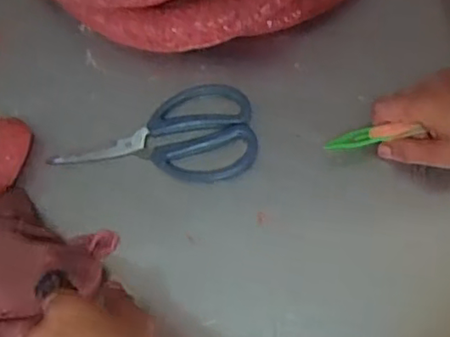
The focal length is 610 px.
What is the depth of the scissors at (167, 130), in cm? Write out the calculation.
Edges: (49, 160), (256, 160)
Actual span parallel to the image plane ≈ 19.4 cm
Span in pixels = 256 − 49 = 207 px
Depth = focal length × actual span ÷ span in pixels = 610 × 19.4 ÷ 207 = 57.2 cm
